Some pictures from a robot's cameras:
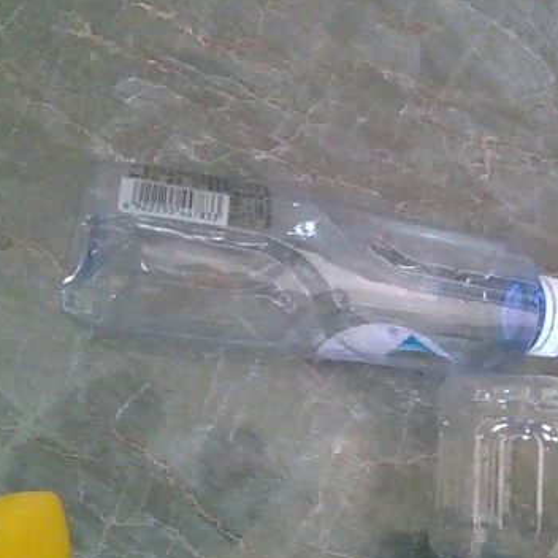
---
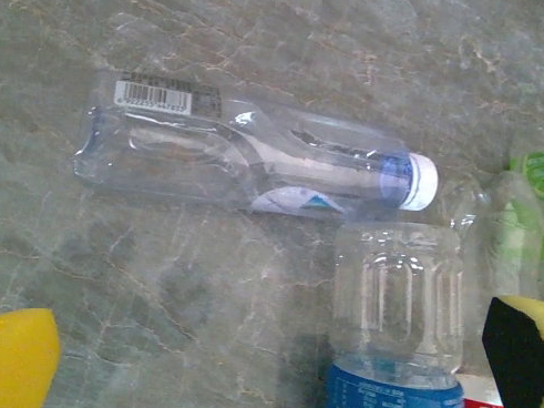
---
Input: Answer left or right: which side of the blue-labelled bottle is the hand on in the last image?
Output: left
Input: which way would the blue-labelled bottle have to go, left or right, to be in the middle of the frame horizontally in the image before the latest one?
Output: right
